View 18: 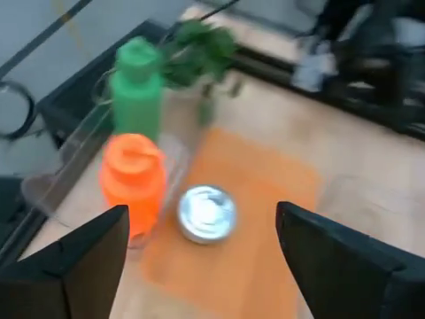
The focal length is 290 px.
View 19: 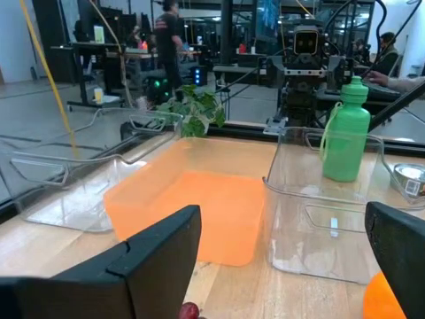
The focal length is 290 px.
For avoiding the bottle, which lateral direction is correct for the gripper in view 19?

left

